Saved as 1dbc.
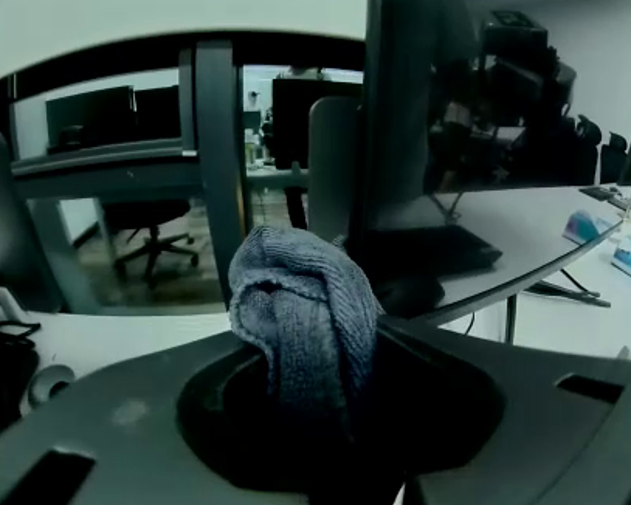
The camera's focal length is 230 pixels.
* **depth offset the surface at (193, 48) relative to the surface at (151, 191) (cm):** -15.2
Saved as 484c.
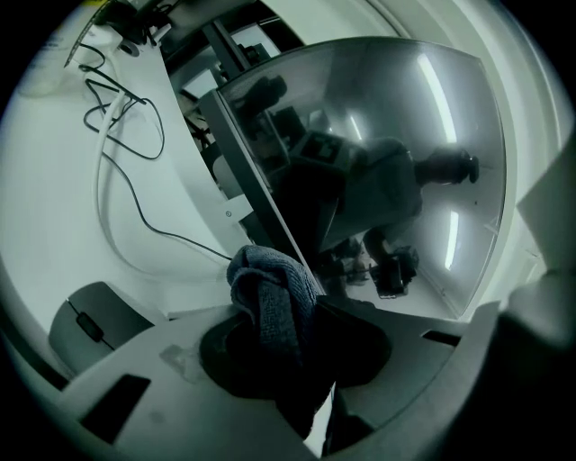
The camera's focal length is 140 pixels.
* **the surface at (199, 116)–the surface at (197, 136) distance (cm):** 32.6
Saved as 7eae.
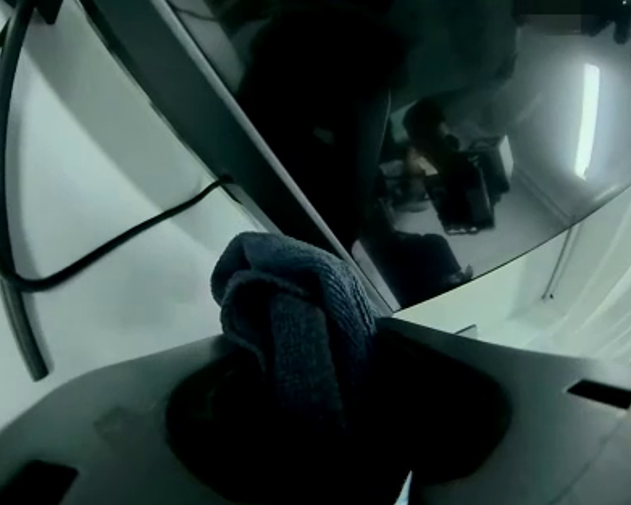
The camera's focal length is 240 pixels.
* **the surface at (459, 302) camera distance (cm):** 108.2
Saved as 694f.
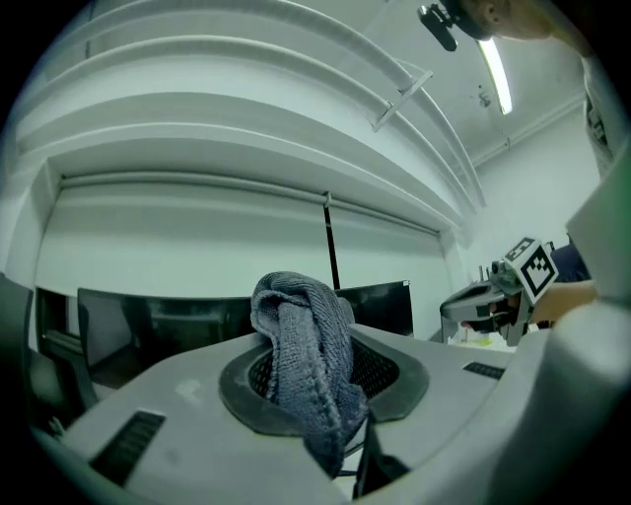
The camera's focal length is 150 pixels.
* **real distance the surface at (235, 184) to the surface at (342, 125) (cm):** 65.0
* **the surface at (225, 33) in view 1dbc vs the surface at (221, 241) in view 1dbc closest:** surface at (225, 33) in view 1dbc
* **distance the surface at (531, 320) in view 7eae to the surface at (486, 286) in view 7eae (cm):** 83.7
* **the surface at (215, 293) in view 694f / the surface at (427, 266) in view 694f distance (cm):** 164.0
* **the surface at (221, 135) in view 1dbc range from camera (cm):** 44.2
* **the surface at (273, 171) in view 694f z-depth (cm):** 63.9
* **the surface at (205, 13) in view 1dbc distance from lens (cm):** 27.7
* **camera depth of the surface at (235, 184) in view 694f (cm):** 61.7
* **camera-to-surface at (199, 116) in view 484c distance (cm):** 124.1
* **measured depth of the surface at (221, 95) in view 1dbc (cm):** 39.7
